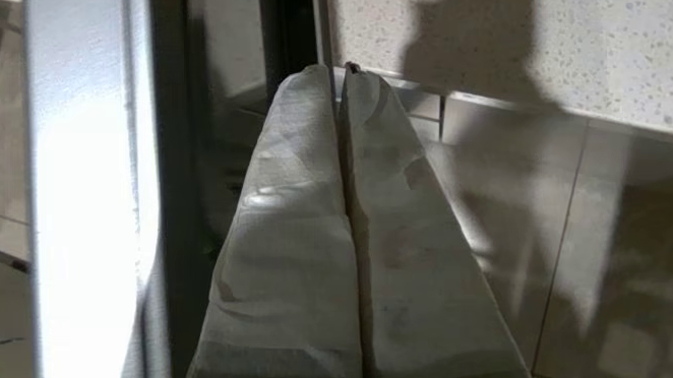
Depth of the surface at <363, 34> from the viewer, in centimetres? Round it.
41 centimetres from the camera.

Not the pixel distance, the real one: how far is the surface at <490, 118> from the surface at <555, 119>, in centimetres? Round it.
Roughly 4 centimetres.

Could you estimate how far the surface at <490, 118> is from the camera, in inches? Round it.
The camera is 16 inches from the surface at <490, 118>.

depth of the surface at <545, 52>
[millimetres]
Approximately 390 millimetres.

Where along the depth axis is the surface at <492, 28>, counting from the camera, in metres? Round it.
I'd estimate 0.40 metres.

